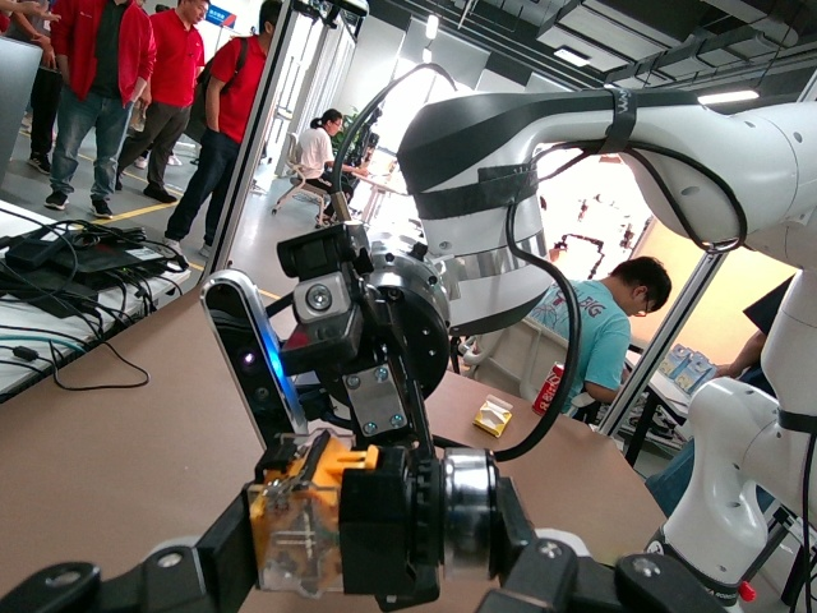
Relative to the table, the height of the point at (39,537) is 0.0 cm.
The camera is 49.9 cm above the table.
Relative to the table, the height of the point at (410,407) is 36.2 cm.
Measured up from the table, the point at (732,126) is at 62.5 cm.
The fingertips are 39.6 cm off the table.
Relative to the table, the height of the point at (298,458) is 41.4 cm.
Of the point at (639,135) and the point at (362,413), the point at (362,413) is lower.
